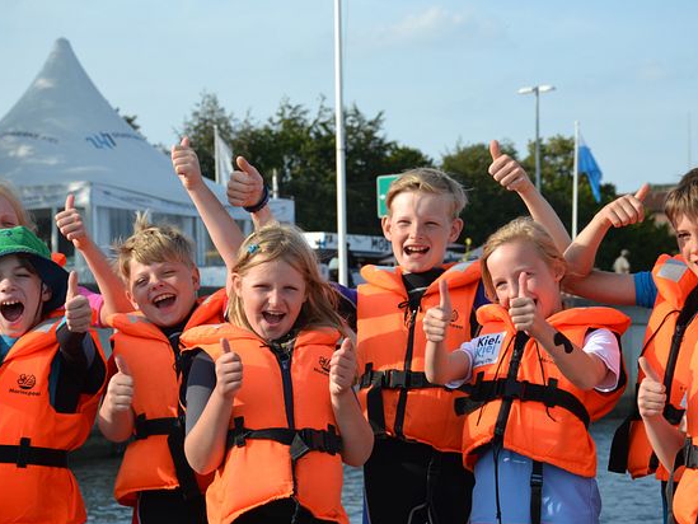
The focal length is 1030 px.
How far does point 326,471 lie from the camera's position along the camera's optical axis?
366cm

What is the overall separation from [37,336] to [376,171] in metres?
47.7

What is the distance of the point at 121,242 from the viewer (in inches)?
190

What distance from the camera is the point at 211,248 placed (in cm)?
2479

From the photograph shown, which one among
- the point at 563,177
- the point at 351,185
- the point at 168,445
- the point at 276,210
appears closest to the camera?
the point at 168,445

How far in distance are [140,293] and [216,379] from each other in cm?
98

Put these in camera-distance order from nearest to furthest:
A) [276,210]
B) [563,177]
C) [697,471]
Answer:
[697,471] < [276,210] < [563,177]

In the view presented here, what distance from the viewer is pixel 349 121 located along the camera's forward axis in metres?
51.8

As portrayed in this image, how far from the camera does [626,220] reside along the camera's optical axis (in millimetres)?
4286

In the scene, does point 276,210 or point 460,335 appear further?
point 276,210

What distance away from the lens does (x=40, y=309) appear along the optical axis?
14.1ft

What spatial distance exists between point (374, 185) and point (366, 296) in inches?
1843

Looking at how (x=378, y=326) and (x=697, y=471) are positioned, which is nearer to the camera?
(x=697, y=471)

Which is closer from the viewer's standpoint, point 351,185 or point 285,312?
point 285,312

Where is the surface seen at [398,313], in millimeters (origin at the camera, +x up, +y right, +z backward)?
(-226, 218, -4523)

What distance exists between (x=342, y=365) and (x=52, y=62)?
21.4 m

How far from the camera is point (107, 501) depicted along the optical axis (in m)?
9.39

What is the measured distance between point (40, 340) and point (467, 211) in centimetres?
4852

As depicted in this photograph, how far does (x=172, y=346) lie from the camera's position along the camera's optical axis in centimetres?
438

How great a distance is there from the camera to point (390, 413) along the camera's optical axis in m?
4.38

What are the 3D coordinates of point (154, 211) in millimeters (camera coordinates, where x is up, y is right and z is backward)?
(1019, -3944, -21026)

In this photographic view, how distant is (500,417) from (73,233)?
81.0 inches

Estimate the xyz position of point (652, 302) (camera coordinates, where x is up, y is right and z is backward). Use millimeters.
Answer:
(-181, 1373, -4620)
